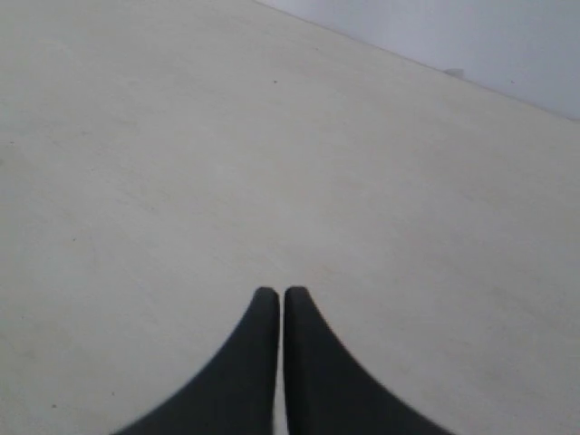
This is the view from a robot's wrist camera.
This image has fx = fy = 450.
> How far into the scene is the point at (x=95, y=83), counting from the camera?
~43.4 centimetres
> Say the depth of the point at (x=373, y=23).
~50.3 centimetres
> Is the point at (x=261, y=380) nearer to the camera than the point at (x=430, y=65), or the other way round?
the point at (x=261, y=380)
> Find the depth of the point at (x=536, y=236).
~32.4 centimetres
